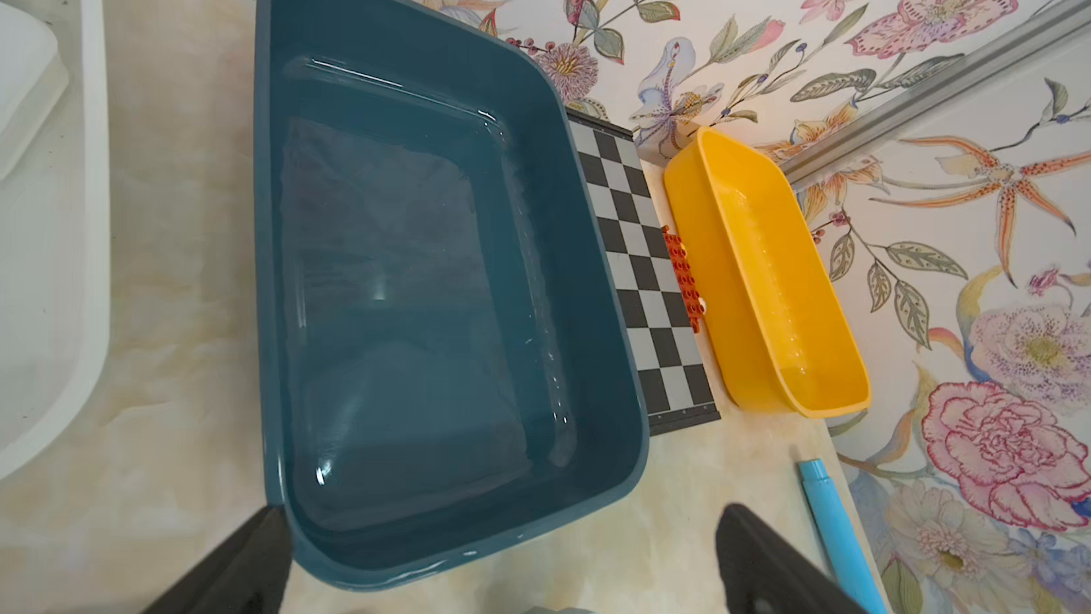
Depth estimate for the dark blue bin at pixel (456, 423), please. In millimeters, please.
308 millimeters
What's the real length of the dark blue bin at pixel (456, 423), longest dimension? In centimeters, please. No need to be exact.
35 centimeters
